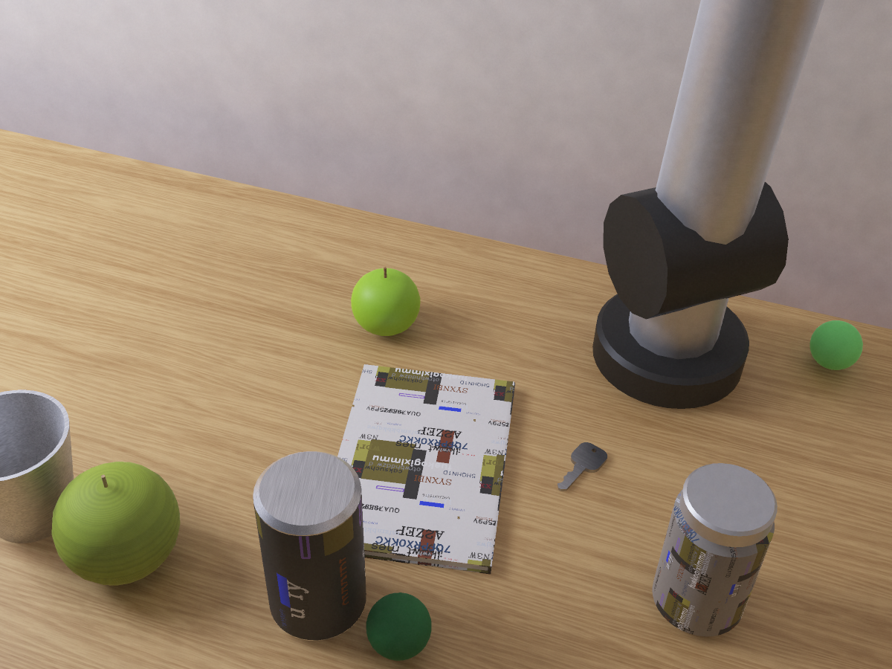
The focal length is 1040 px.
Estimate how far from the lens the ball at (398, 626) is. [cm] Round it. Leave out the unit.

66

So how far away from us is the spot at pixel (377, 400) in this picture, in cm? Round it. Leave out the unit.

85

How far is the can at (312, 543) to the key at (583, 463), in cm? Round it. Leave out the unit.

27

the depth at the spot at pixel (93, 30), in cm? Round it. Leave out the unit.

117

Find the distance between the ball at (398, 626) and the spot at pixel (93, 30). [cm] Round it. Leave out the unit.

82

